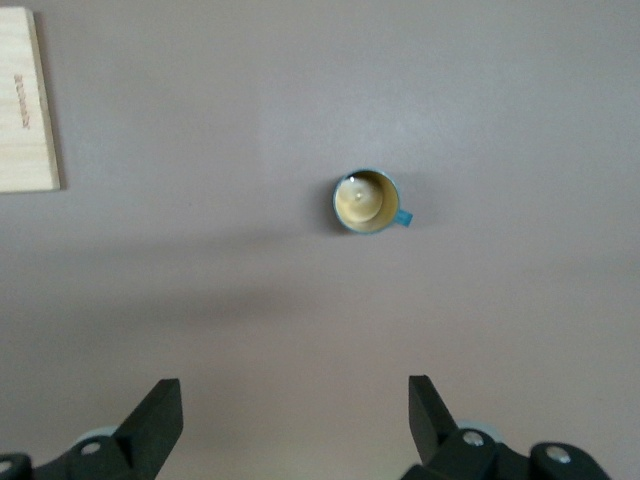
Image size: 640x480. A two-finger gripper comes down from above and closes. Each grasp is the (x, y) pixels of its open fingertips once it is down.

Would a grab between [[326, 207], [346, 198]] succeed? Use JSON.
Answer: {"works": true}

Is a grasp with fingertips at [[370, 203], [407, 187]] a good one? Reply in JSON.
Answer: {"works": true}

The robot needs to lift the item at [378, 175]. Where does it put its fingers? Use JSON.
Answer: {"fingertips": [[370, 187], [381, 164]]}

